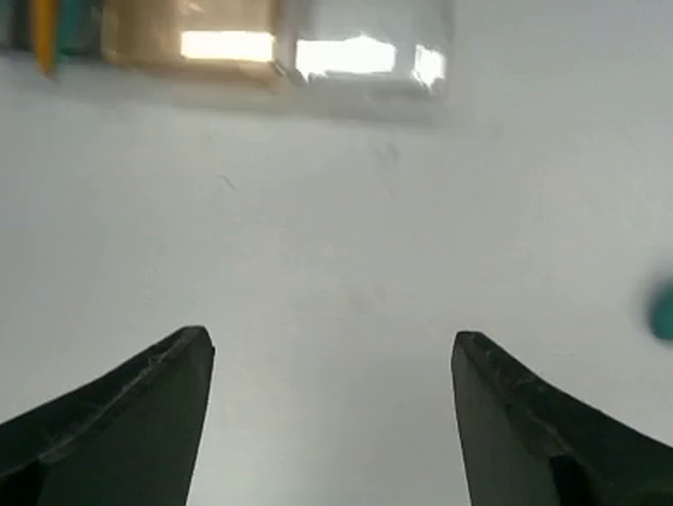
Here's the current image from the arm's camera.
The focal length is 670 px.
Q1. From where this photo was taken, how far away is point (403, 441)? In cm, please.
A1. 40.1 cm.

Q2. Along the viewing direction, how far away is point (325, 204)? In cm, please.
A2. 38.6 cm.

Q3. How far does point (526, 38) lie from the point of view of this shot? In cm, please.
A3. 37.1 cm.

